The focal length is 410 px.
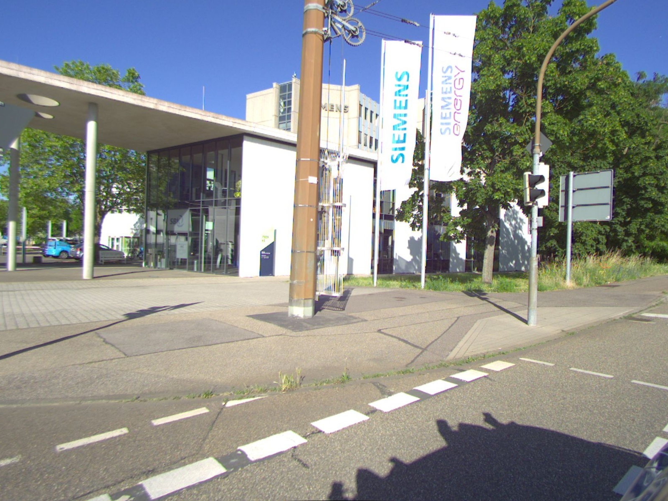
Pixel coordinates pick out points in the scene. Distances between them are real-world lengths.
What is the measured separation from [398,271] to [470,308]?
21666 mm

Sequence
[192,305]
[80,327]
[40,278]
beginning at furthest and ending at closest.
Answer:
[40,278], [192,305], [80,327]

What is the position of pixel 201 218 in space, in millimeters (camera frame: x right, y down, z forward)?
(-7999, -1863, 25088)

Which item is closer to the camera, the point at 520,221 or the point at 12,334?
the point at 12,334

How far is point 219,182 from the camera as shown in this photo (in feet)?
87.1

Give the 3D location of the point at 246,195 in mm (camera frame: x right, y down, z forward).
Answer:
(-4868, -2963, 23141)

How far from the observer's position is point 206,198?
24.8m

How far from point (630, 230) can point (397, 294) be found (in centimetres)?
1959

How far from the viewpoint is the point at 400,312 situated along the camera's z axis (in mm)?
8922

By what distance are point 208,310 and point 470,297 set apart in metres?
7.03

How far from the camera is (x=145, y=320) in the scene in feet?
26.2

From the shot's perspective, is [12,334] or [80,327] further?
[80,327]

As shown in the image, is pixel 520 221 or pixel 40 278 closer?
pixel 40 278

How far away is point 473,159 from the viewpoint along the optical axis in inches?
725

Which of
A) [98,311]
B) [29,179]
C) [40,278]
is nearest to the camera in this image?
[98,311]

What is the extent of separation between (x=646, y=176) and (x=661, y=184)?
938 millimetres

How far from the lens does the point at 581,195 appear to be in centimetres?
1585

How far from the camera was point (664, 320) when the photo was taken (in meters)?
8.75

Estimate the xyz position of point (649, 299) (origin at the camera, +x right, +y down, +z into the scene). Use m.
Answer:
(9.01, 1.36, 11.73)

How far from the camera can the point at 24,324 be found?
763 cm

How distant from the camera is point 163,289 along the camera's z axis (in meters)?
15.0

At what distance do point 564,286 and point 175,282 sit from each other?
51.9ft

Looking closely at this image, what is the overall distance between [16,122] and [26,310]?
5877mm
